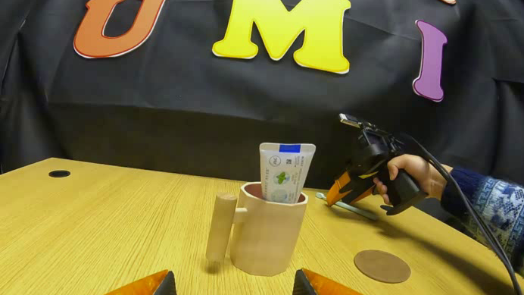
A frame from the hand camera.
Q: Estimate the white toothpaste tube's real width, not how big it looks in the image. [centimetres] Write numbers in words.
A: Four centimetres.
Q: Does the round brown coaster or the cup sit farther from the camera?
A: The round brown coaster.
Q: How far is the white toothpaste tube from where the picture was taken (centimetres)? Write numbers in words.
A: Nineteen centimetres.
